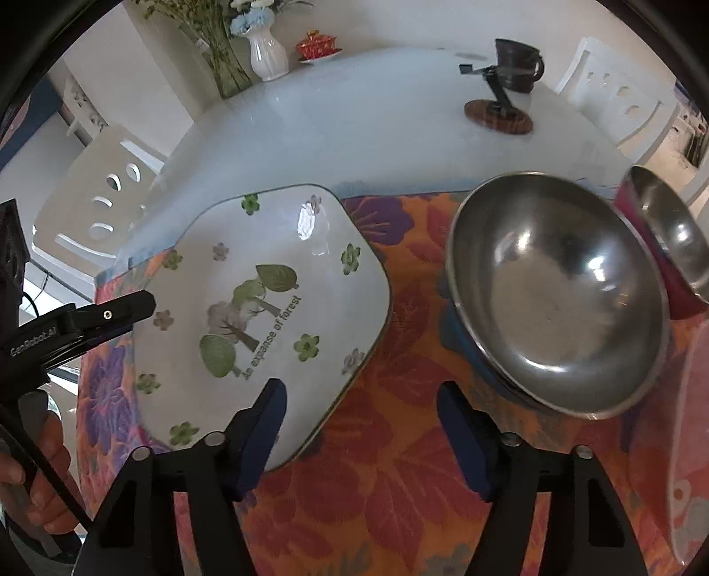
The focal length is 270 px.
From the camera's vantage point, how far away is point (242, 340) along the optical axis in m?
0.153

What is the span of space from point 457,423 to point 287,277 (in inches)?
4.96

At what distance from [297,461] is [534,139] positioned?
0.349 meters

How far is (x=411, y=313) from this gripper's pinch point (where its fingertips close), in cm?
4.8

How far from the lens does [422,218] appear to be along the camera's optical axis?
166 millimetres

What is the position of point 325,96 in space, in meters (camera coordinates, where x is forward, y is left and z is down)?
(0.319, 0.047, -0.335)

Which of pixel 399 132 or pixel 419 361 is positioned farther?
pixel 399 132

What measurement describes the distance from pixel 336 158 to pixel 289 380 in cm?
20.2

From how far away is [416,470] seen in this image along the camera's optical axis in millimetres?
109

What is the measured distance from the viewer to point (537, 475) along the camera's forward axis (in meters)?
0.053

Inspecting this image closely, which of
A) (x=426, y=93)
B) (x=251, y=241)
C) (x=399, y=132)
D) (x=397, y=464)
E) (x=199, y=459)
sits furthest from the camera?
(x=426, y=93)

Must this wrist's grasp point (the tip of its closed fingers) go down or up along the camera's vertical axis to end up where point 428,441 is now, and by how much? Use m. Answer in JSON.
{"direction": "down", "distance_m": 0.022}

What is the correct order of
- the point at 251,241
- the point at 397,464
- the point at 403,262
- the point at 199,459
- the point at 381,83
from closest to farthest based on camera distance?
the point at 199,459 → the point at 397,464 → the point at 403,262 → the point at 251,241 → the point at 381,83

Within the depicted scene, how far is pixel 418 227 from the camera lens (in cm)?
16.4

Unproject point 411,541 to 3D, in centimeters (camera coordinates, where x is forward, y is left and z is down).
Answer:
(9.4, -2.6, 10.8)

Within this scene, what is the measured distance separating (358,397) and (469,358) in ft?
0.189

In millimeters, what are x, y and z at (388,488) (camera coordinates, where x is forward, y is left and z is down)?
(108, -15, 81)

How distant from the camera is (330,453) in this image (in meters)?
0.120

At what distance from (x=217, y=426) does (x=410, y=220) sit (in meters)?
0.171

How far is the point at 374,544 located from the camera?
97mm

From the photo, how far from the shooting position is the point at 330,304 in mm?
144

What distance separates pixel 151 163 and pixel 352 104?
0.484 m

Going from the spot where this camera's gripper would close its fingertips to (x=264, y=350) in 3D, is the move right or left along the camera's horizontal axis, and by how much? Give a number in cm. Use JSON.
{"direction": "left", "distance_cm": 5.3}

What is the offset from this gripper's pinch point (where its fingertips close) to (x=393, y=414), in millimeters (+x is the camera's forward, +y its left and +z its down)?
(-7, -16, 11)

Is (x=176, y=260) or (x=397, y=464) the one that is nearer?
(x=397, y=464)

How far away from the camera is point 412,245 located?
158 millimetres
